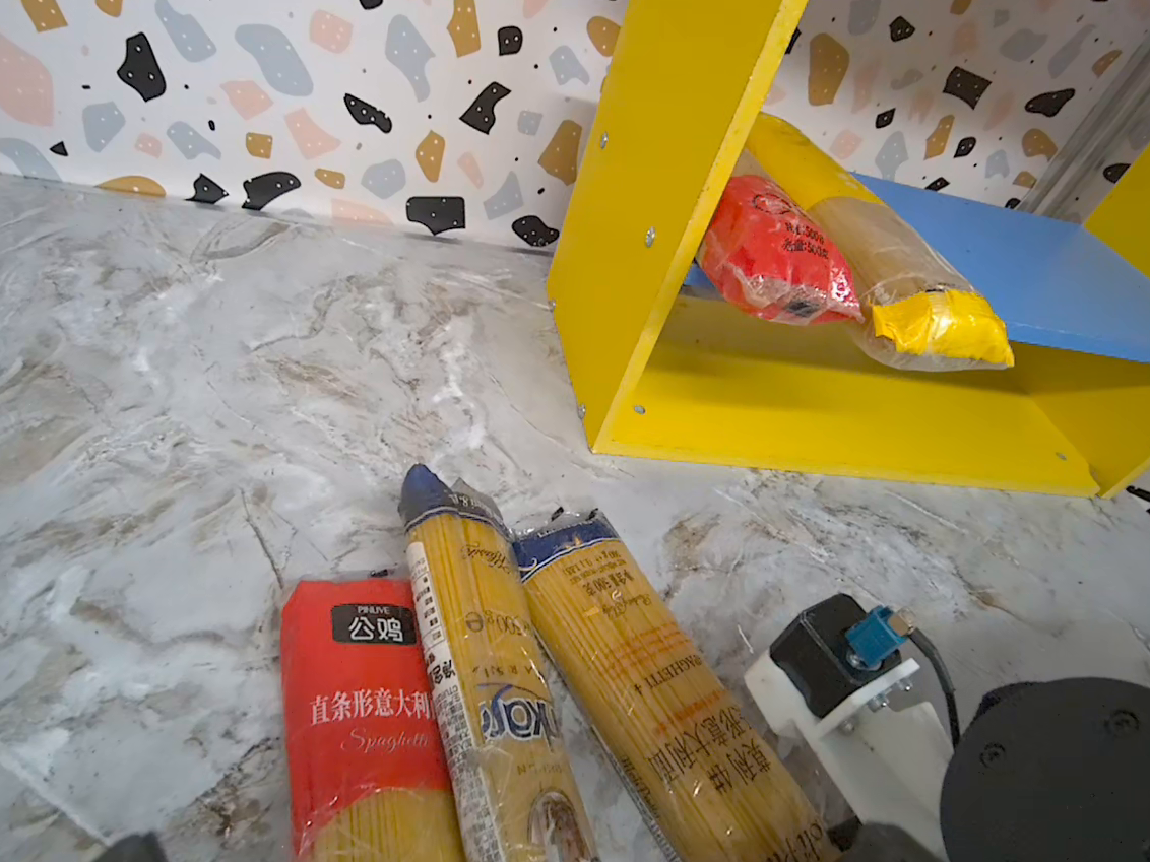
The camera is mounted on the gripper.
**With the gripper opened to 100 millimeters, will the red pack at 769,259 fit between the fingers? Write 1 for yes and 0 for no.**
1

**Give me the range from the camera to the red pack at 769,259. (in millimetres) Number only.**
340

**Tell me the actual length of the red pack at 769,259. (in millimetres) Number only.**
83

